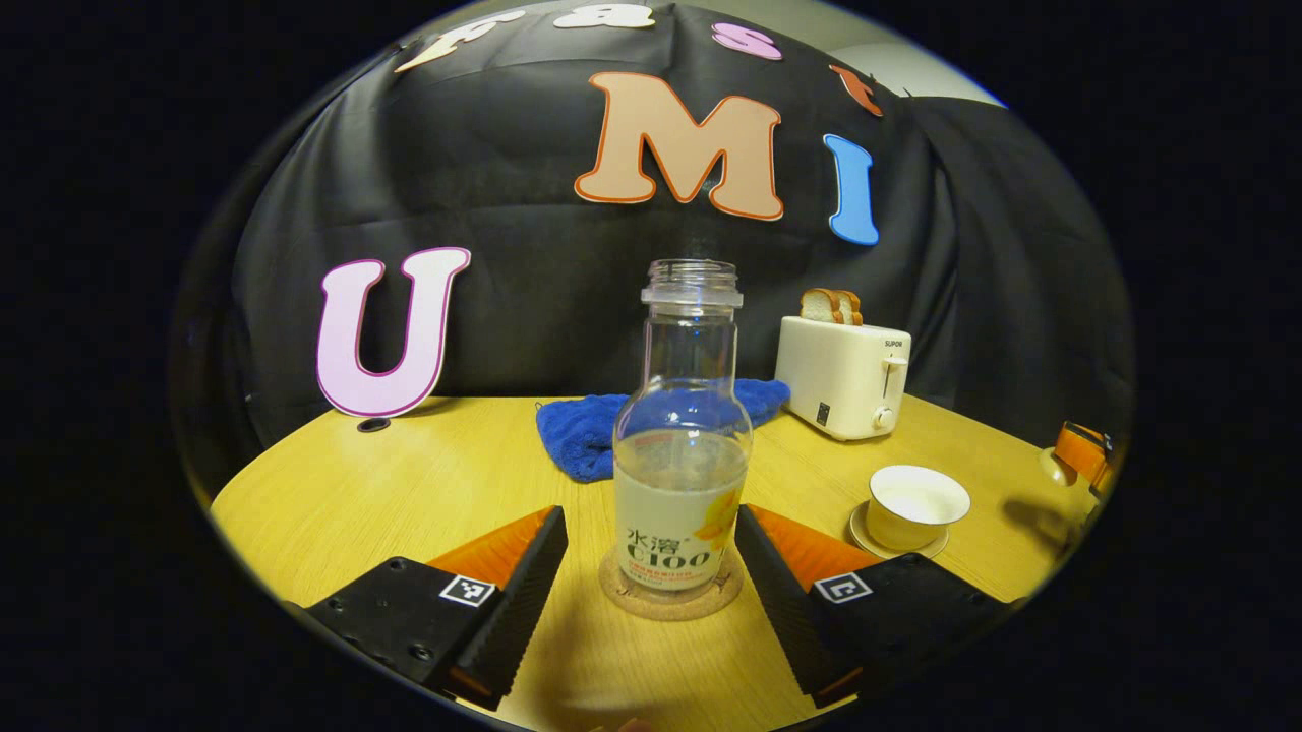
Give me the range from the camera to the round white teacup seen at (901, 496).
166 mm
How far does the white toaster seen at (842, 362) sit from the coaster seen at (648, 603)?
334 mm
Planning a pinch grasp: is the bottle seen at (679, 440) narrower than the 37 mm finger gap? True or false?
false
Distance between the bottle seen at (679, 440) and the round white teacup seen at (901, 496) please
197 mm
